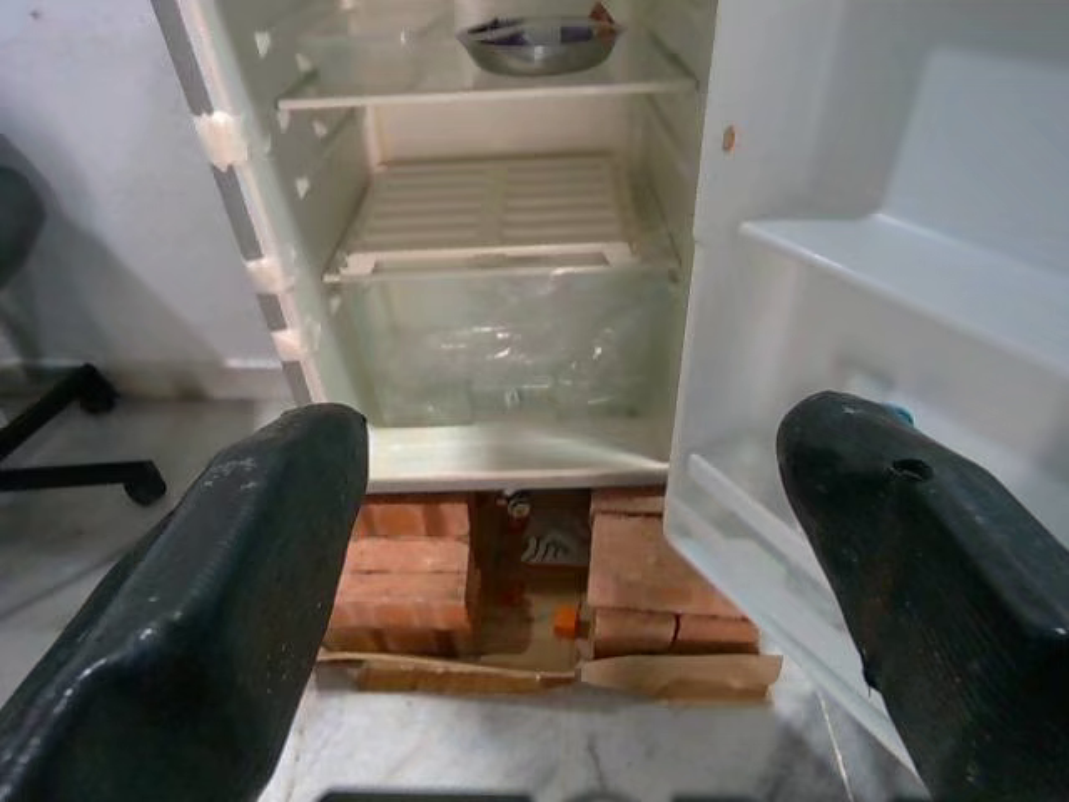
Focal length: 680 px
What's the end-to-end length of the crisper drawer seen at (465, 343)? 360 millimeters.
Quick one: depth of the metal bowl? 634 millimeters.
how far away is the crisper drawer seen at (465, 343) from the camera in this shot 810 millimeters.
